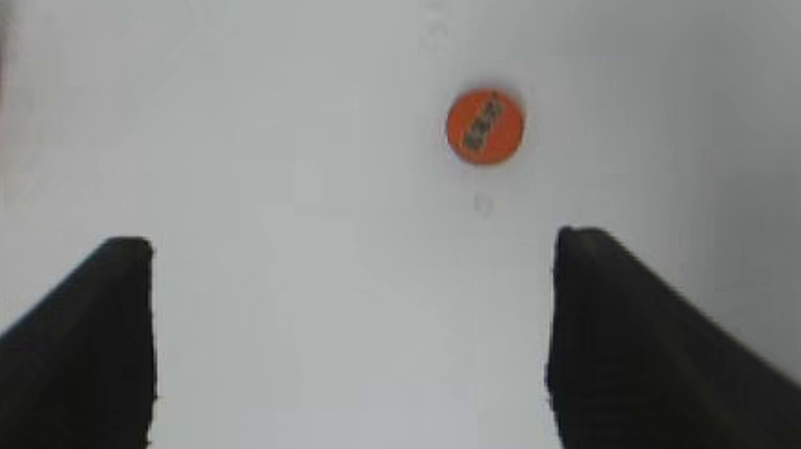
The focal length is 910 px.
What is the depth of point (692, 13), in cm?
34.2
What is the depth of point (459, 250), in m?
0.350
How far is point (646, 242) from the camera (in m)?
0.336
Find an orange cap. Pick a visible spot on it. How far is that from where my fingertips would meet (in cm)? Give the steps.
Where the fingertips would meet: at (354, 300), depth: about 12.1 cm
Orange cap: at (483, 126), depth: about 34.9 cm
Ahead = object depth - fingertip depth = 34.9 - 12.1 = 22.8 cm
Right of the fingertips: about 4.8 cm
Down from the fingertips: about -1.9 cm
Straight-line distance = sqrt(ahead^2 + right^2 + down^2) = sqrt(22.8^2 + 4.8^2 + (-1.9)^2) = 23.4 cm
